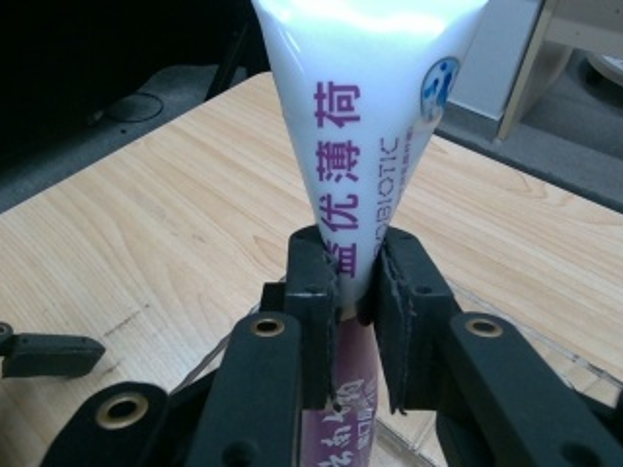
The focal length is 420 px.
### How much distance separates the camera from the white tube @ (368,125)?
about 7.4 centimetres

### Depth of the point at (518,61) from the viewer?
about 116.3 centimetres

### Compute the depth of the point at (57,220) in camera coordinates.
about 30.4 centimetres

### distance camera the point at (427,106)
about 7.3 centimetres

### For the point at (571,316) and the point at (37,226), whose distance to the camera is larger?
the point at (37,226)

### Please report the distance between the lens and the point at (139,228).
about 29.6 centimetres

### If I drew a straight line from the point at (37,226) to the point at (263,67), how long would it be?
about 114.7 centimetres

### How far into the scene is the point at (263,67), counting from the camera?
about 132.3 centimetres

